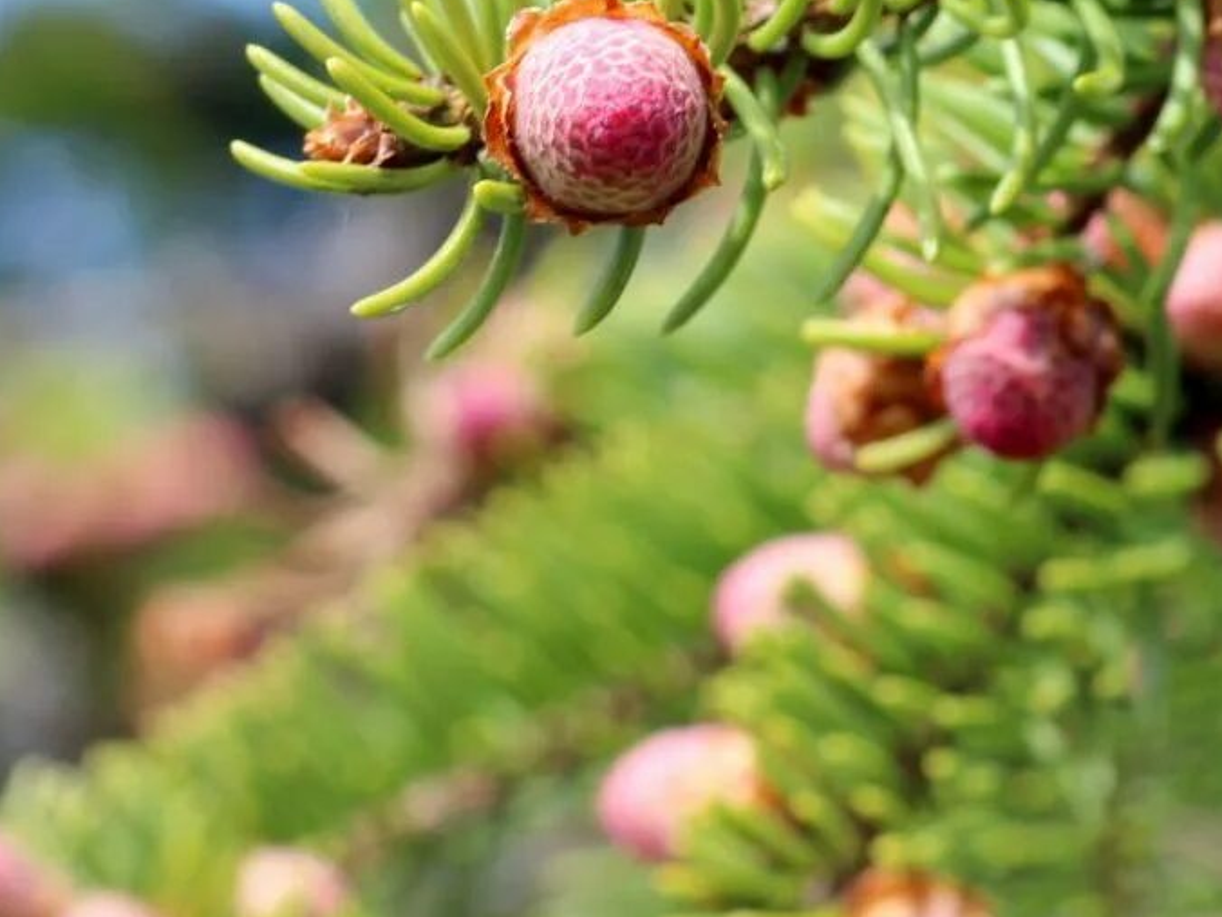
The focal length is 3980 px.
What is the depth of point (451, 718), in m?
0.364
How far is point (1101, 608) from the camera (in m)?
0.298
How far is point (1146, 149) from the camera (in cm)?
26.5
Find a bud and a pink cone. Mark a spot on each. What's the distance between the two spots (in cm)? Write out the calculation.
Bud: pixel (604, 111), depth: about 21.8 cm
Pink cone: pixel (675, 785), depth: about 31.1 cm
Offset across the image: about 5.6 cm
Depth offset = 31.1 - 21.8 = 9.3 cm
Distance = sqrt(offset across the image^2 + depth offset^2) = sqrt(5.6^2 + 9.3^2) = 10.9 cm
